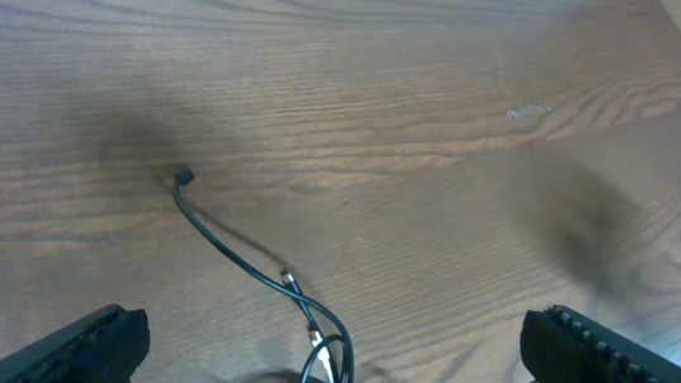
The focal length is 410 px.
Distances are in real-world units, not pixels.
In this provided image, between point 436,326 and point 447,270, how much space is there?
2.22 inches

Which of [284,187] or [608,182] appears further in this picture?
[608,182]

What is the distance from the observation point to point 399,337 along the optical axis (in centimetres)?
36.3

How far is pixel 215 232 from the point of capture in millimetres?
341

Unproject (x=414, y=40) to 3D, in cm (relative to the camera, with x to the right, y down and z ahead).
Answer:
(9.3, -18.9, 51.1)

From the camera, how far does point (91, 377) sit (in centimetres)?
8.0

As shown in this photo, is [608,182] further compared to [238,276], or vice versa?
[608,182]

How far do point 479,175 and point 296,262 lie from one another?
0.24 metres

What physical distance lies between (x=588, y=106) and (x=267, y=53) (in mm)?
463

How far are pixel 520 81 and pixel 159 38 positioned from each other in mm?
450

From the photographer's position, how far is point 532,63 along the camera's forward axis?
1.903 feet

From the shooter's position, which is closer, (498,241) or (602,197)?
(498,241)

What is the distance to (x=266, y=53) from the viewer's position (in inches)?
16.76

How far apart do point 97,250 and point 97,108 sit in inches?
4.86

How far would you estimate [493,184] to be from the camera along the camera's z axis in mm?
467

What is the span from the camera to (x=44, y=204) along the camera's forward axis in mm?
304

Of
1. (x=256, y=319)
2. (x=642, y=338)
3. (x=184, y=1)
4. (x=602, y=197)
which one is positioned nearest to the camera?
(x=256, y=319)

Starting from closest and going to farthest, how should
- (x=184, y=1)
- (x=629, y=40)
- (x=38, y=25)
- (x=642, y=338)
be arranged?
(x=38, y=25)
(x=184, y=1)
(x=642, y=338)
(x=629, y=40)

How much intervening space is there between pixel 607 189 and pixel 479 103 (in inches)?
8.12

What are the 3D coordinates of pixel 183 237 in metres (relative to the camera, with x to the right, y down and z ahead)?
(-0.127, 0.037, 0.330)

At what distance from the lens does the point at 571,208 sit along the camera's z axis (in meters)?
0.50

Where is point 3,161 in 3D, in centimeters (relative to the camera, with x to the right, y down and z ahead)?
(-25.5, -2.2, 30.5)

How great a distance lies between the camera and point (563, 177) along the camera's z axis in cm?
51.3
